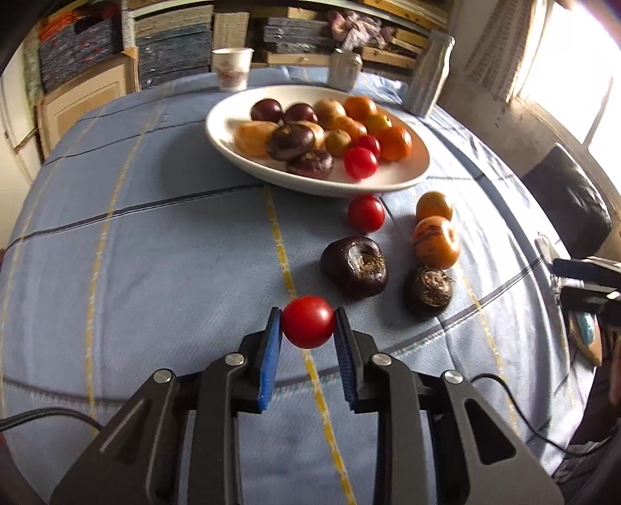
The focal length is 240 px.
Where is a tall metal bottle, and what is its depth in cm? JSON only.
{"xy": [429, 74], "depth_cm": 32.9}
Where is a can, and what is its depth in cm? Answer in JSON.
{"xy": [346, 70], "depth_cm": 36.9}
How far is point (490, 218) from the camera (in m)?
0.250
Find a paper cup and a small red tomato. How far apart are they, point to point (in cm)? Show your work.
Paper cup: pixel (232, 69), depth ≈ 31.1 cm
Small red tomato: pixel (309, 321), depth ≈ 10.8 cm
Offset in the image plane ≈ 38.3 cm
Depth offset = 31.1 − 10.8 = 20.3 cm
Total distance = √(offset in the image plane² + depth offset²) = √(38.3² + 20.3²) = 43.3 cm
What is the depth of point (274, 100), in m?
0.237
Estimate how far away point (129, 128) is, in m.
0.258
